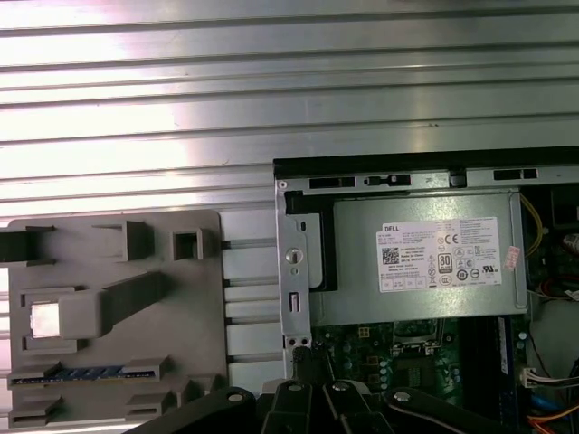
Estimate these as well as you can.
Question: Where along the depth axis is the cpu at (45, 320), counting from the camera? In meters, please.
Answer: Maybe 0.350 meters.

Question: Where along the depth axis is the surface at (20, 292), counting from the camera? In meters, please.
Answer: Maybe 0.353 meters.

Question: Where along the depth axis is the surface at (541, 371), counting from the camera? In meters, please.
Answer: Maybe 0.364 meters.

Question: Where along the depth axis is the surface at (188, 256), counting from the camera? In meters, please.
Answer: Maybe 0.356 meters.

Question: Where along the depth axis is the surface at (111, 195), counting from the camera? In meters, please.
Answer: Maybe 0.376 meters.

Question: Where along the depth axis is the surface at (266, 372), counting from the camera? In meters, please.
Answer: Maybe 0.372 meters.

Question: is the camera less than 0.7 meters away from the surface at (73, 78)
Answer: Yes

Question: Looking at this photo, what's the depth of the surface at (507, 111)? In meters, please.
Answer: 0.389 meters, roughly.

